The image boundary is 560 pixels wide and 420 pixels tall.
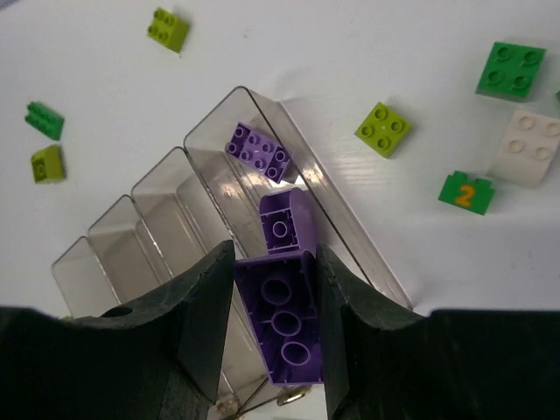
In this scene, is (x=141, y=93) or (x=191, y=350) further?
(x=141, y=93)

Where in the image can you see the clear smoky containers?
[211,123]

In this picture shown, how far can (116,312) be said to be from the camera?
0.07 m

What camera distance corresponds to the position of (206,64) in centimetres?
35.2

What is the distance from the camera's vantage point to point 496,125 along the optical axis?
25.3cm

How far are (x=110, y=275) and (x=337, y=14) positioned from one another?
1.291 ft

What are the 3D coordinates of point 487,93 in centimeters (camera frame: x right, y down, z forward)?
(14.5, -8.3, 24.6)

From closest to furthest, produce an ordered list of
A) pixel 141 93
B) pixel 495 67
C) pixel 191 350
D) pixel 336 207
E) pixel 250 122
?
pixel 191 350 < pixel 495 67 < pixel 336 207 < pixel 250 122 < pixel 141 93

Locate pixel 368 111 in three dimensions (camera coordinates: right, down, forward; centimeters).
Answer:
(6.9, -8.2, 29.0)

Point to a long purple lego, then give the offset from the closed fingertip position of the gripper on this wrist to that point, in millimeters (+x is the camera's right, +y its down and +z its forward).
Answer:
(289, 324), offset (6, 33, 2)

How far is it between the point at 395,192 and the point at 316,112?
0.10 m

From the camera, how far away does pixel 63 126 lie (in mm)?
451

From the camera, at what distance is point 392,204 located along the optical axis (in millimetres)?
288

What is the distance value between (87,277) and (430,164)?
40.8 cm

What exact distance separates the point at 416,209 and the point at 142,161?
0.30 m

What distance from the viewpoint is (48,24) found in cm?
44.6

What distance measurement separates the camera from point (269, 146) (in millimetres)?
304

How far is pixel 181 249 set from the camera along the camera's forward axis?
0.39 meters

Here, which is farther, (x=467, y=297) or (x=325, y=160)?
(x=325, y=160)
